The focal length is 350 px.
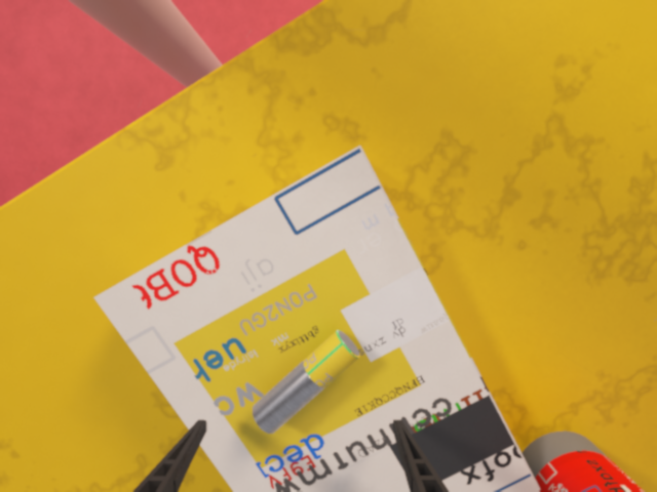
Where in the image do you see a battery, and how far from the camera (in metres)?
(305, 381), 0.142 metres

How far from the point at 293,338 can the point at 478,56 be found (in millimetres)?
155

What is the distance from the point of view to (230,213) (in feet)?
0.57

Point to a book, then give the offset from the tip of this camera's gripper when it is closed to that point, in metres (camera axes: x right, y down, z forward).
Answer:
(281, 311), offset (-0.008, -0.047, 0.004)

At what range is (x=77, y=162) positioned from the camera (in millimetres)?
167

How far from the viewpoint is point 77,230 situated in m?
0.17

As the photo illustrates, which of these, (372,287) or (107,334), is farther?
(107,334)

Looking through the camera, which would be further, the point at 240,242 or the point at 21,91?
the point at 21,91

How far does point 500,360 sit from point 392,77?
0.16m

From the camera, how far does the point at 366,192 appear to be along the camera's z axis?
0.469 ft

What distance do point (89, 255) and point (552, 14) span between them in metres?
0.25

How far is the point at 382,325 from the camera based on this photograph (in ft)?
0.50

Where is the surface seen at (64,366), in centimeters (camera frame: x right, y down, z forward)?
(-13.9, 6.3, 18.5)

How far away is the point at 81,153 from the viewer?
953mm

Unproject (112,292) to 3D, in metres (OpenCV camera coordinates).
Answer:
(-0.090, 0.020, 0.147)

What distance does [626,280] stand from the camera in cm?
18.6

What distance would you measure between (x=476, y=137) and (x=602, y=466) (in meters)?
0.17

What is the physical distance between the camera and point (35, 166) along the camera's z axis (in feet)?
3.14

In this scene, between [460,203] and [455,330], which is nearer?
[455,330]
